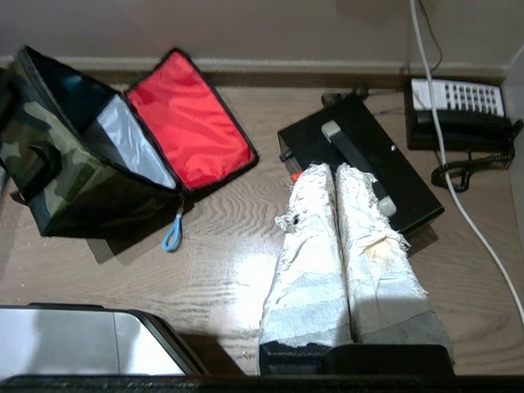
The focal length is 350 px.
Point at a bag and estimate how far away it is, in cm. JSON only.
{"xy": [79, 156], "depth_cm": 52.5}
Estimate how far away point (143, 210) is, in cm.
64.3
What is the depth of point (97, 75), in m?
0.828
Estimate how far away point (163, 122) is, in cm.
76.6
